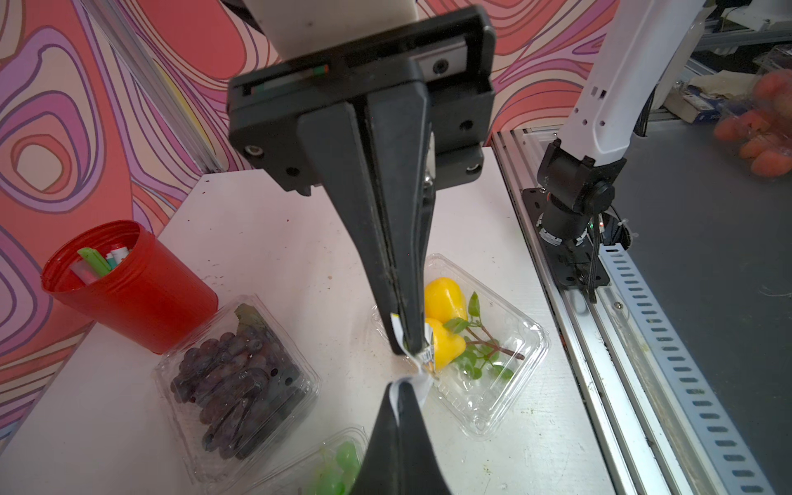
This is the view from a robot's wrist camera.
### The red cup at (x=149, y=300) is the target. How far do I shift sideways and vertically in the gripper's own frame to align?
left: 12.1 inches, down: 5.0 inches

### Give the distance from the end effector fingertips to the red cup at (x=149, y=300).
~15.6 inches

